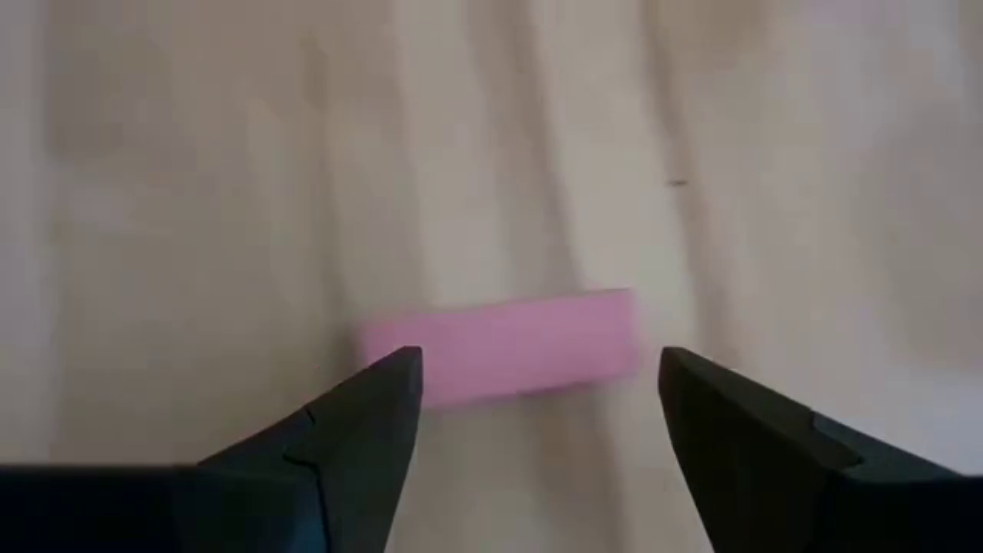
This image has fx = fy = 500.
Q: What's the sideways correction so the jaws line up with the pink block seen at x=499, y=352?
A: 1.0 centimetres left, approximately.
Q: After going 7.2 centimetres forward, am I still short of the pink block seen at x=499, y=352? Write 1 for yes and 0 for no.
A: 0
